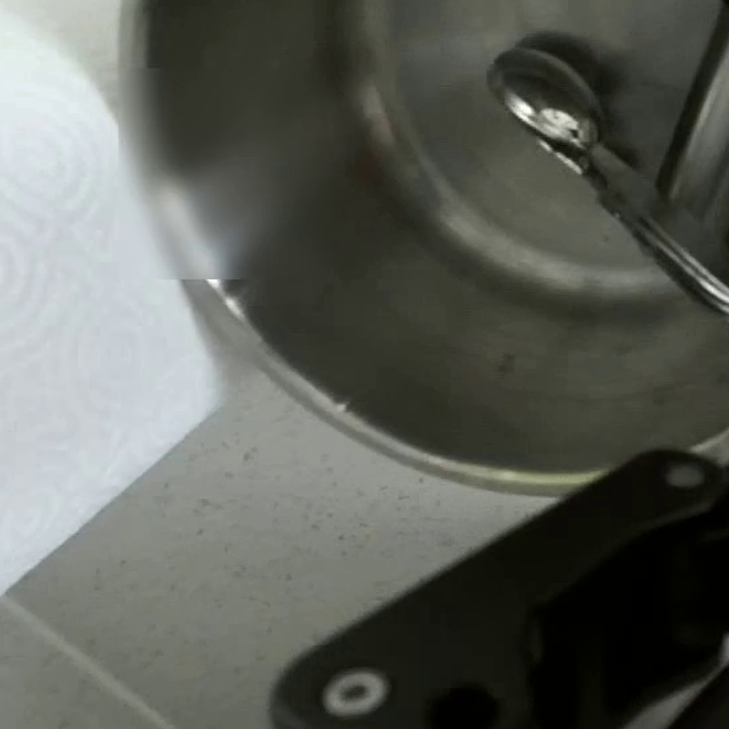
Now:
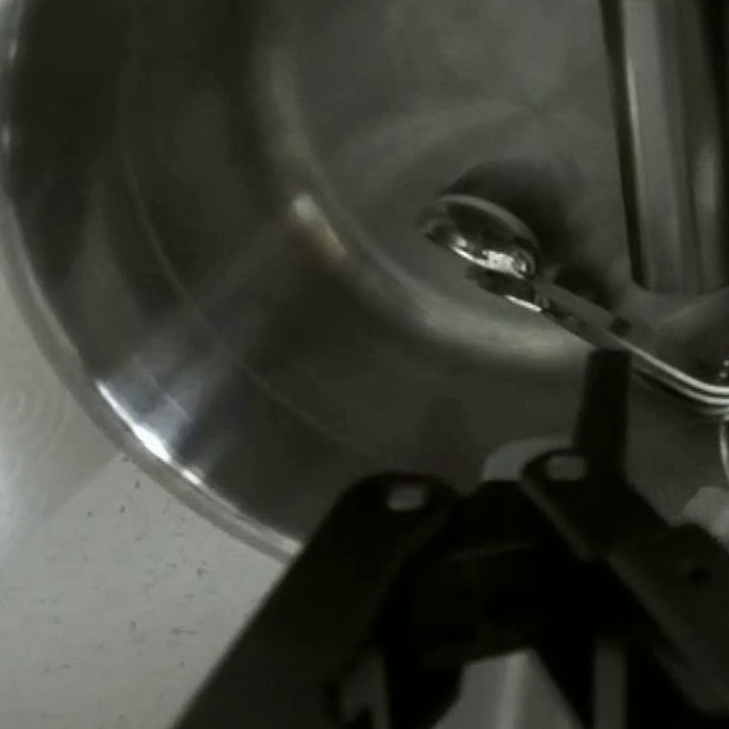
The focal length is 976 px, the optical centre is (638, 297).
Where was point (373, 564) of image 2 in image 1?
on the gripper
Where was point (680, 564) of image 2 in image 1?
on the gripper
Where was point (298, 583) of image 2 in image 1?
on the gripper
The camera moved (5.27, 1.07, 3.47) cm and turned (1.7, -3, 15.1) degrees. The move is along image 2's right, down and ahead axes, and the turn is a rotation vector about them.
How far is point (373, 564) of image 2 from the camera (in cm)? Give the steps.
In image 1: it moves with the camera, so can't triangulate
Depth by eye ≈ 10.1 cm
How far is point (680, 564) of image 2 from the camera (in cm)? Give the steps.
In image 1: it moves with the camera, so can't triangulate
Depth by eye ≈ 9.5 cm
